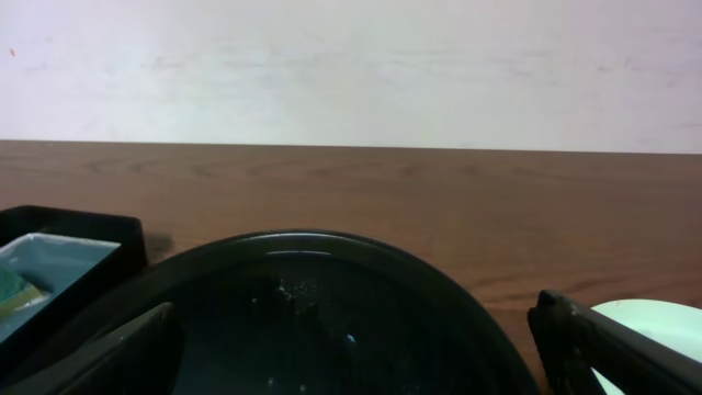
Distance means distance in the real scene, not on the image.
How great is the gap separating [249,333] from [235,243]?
10.2 centimetres

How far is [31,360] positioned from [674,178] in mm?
751

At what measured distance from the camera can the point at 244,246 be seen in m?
0.358

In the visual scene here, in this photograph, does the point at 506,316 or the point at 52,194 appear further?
the point at 52,194

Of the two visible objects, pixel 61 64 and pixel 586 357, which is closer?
pixel 586 357

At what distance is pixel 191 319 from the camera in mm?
298

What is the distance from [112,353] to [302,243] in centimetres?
29.6

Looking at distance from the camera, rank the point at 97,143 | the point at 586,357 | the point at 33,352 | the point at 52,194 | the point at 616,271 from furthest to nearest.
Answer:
the point at 97,143, the point at 52,194, the point at 616,271, the point at 33,352, the point at 586,357

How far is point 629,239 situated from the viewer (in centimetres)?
38.6

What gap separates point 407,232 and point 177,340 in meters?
0.334

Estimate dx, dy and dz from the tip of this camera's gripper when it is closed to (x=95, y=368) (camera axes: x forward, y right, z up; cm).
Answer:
(-3.0, -4.6, 0.3)

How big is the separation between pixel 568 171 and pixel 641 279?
0.231 meters

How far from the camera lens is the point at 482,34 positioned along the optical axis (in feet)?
1.686

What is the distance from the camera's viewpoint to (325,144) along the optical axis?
61.3 cm

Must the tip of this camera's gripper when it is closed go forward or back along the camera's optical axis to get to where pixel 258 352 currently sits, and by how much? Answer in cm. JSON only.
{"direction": "forward", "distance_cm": 17.5}

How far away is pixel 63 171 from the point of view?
570 millimetres

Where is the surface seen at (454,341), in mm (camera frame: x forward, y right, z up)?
(272, 82, -112)

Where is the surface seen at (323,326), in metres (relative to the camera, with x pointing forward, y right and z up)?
(0.289, -0.020, -0.106)

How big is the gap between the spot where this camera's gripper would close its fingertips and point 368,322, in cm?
20.9

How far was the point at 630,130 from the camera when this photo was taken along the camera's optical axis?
0.558 meters

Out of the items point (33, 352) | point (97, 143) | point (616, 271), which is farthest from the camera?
point (97, 143)

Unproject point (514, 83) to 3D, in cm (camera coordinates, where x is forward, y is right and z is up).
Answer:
(54.5, 25.7, 17.3)

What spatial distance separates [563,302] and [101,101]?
2.477 feet

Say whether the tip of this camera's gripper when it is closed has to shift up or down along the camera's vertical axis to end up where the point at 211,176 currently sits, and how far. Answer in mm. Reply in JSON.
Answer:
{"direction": "up", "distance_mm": 65}

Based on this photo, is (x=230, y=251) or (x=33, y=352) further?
(x=230, y=251)

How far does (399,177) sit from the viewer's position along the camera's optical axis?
0.523 meters

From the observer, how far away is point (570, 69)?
526 mm
